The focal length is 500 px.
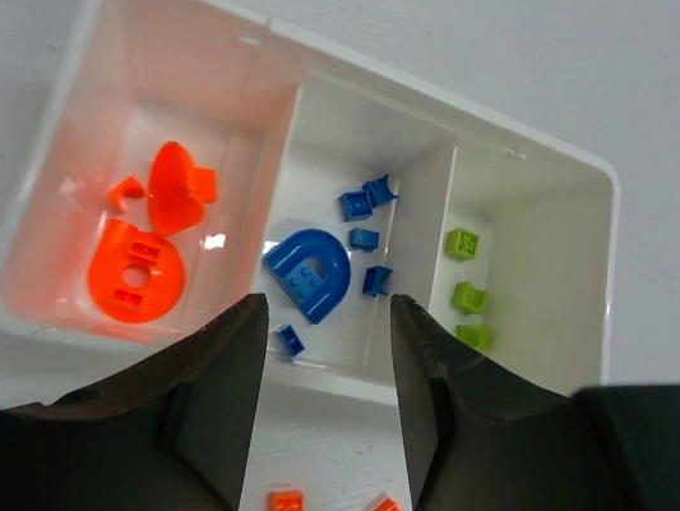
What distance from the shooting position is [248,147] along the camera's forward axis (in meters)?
0.288

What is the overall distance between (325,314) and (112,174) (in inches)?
5.29

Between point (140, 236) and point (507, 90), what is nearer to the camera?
point (140, 236)

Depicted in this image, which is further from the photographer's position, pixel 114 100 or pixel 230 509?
pixel 114 100

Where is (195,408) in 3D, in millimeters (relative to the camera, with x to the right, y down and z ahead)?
(-24, 25, 82)

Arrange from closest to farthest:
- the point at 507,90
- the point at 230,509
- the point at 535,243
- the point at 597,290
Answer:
the point at 230,509 < the point at 597,290 < the point at 535,243 < the point at 507,90

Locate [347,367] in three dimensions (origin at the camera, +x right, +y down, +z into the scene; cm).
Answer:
(0.5, 6.5, 29.0)

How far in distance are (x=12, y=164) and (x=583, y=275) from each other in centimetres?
29.9

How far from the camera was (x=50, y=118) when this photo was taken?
0.174m

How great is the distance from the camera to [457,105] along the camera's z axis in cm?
23.3

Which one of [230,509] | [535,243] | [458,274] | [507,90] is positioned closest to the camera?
[230,509]

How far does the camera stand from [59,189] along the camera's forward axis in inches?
7.55

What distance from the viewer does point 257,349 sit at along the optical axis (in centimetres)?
13.5

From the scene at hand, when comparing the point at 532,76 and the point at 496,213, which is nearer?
the point at 496,213

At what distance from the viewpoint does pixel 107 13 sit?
0.635 feet

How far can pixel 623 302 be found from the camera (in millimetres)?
379

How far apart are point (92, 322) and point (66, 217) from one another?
6.0 cm

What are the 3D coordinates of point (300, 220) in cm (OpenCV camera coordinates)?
(-2.3, -2.0, 29.1)

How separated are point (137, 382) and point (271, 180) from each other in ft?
0.537

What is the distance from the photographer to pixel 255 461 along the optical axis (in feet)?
0.883

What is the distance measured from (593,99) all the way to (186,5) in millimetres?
338

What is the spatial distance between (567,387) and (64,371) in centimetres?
25.2

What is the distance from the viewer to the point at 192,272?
26.8cm
